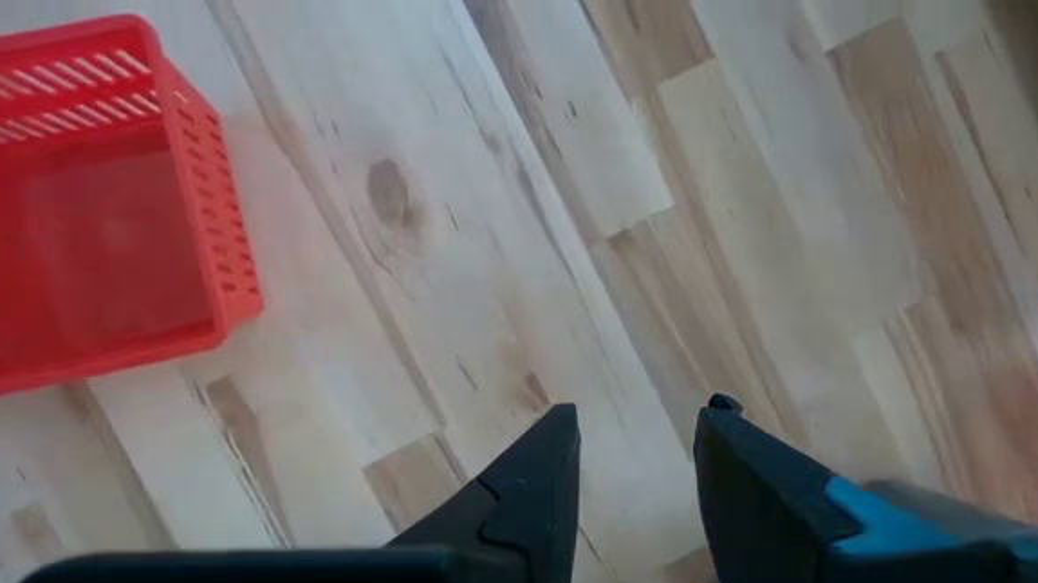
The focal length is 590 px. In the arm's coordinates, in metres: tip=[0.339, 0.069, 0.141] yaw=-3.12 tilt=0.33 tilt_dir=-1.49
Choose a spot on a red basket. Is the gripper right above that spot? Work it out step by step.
Red basket: pixel (127, 277)
Spot straight below the gripper: (616, 358)
Gap right in the picture: about -0.209 m
Gap up in the picture: about 0.035 m
Picture right, in the arm's axes = (cos(yaw), sin(yaw)) = (cos(-3.12), sin(-3.12)) = (-1.000, -0.022)
Picture up, in the arm's axes = (-sin(yaw), cos(yaw)) = (0.022, -1.000)
Move = gap right * picture right + gap up * picture up = -0.209 * (-1.000, -0.022) + 0.035 * (0.022, -1.000) = (0.210, -0.030) m
Goal = tip + move = (0.339, 0.069) + (0.210, -0.030) = (0.549, 0.039) m
Length of the move = sqrt(0.210^2 + (-0.030)^2) = 0.212 m
Lined up (within 0.02 m)? 0.212 >= 0.02, so no
